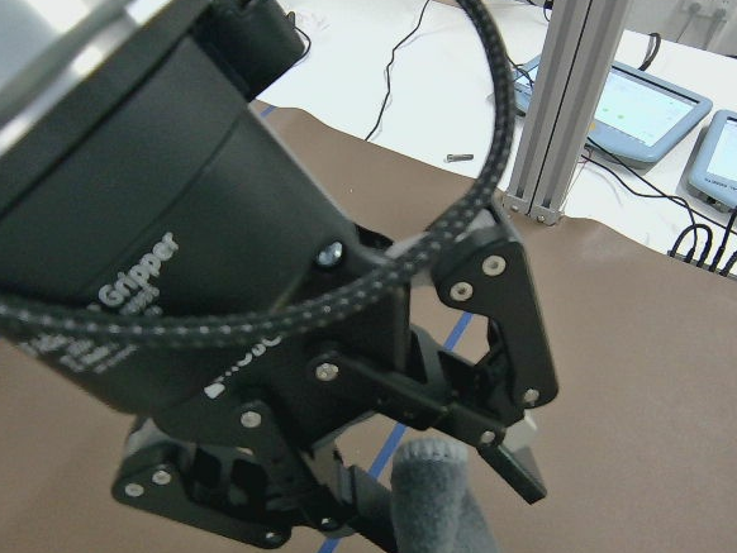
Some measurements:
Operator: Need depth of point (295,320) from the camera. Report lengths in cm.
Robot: 11.3 cm
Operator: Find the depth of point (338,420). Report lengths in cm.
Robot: 16.0 cm
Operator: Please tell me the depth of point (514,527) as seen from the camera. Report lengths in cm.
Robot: 46.9 cm
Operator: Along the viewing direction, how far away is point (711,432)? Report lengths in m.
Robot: 0.520 m
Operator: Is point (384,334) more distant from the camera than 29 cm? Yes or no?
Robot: no
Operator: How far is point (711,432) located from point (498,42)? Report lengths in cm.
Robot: 50.9 cm
